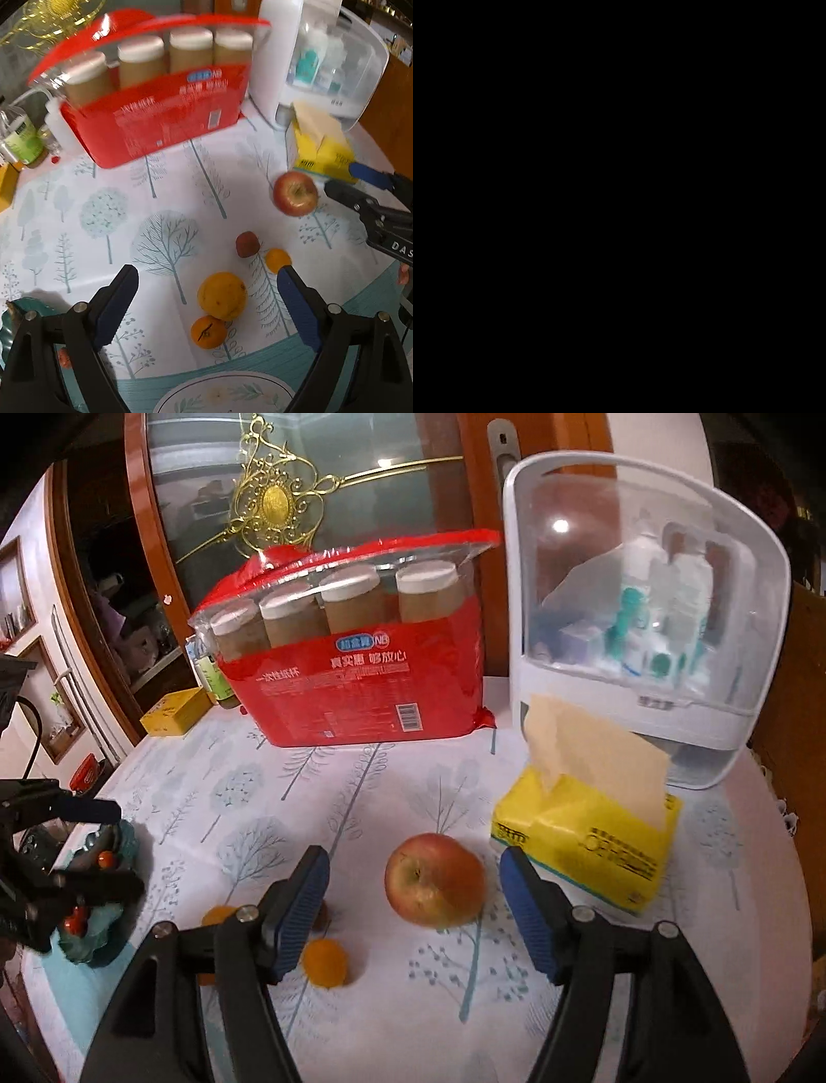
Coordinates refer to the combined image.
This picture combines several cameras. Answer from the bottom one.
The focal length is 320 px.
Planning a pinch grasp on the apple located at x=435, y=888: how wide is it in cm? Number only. 6.8
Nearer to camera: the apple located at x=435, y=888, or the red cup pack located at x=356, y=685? apple
